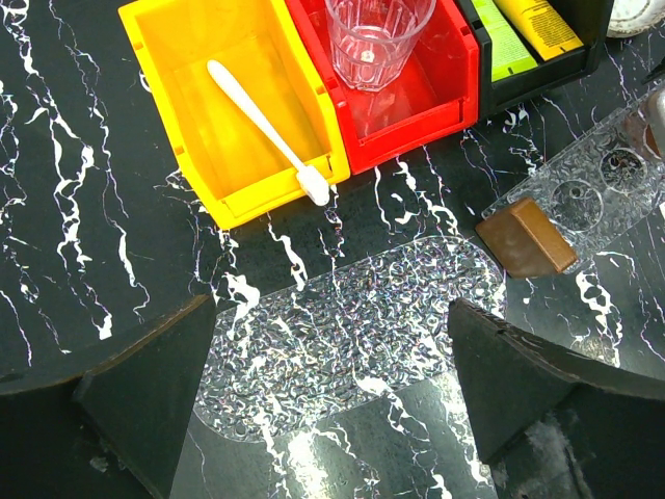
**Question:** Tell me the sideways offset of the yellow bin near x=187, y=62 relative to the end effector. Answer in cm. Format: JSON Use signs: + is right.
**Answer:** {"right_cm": -13.8}

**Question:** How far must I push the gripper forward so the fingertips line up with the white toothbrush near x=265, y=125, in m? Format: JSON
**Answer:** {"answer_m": 0.221}

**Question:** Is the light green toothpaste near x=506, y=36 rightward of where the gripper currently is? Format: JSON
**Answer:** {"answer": true}

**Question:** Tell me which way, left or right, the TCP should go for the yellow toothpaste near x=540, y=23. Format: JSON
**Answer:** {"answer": "right"}

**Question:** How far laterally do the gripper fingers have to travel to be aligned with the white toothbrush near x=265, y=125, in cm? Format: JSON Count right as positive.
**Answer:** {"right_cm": -5.7}

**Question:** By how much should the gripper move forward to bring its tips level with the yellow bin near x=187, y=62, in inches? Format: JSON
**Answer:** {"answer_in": 11.8}

